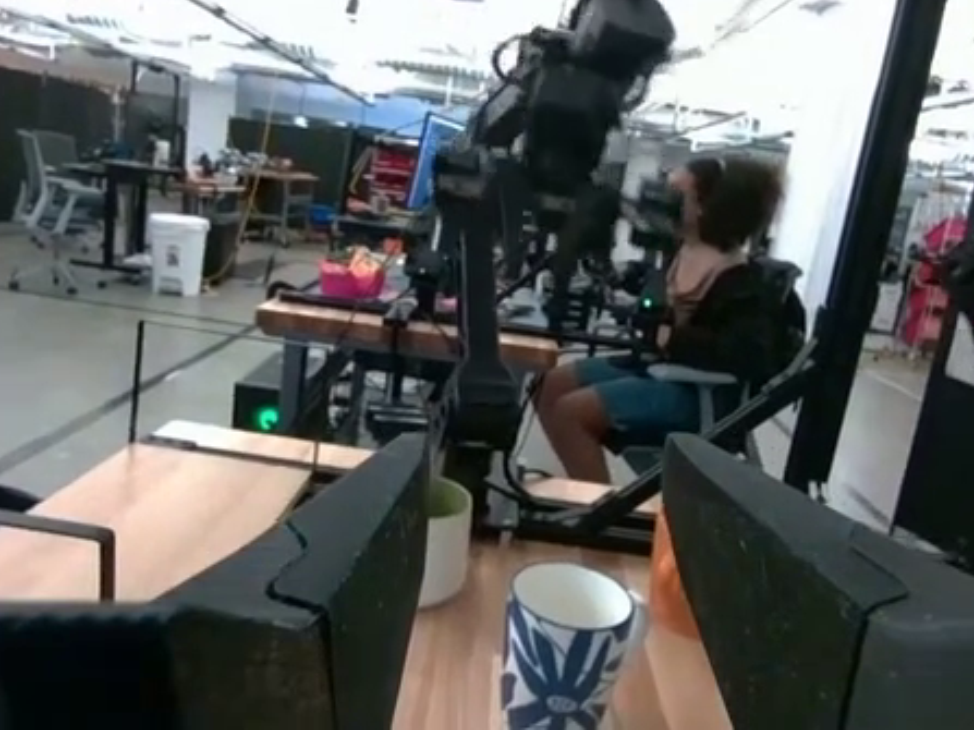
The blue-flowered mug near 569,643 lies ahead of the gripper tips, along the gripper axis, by 24.4 cm.
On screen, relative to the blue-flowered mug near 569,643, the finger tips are higher.
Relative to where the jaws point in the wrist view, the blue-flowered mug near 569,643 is 26.3 cm down.
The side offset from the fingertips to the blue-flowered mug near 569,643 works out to 3.6 cm right.
